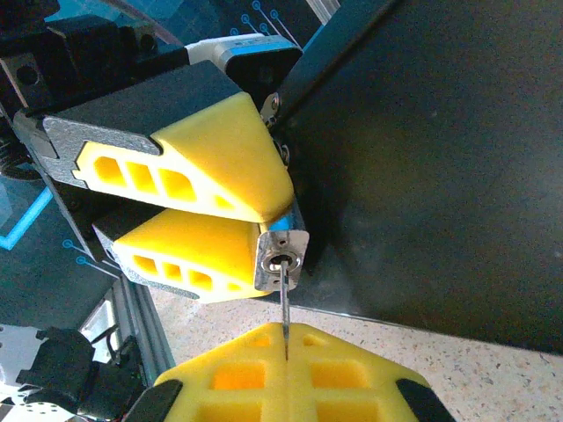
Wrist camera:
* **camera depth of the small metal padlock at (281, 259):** 0.105 metres
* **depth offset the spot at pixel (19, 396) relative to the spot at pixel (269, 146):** 0.259 metres
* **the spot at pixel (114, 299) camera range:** 0.693 metres
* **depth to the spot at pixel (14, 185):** 0.599 metres
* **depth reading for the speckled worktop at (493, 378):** 0.225 metres
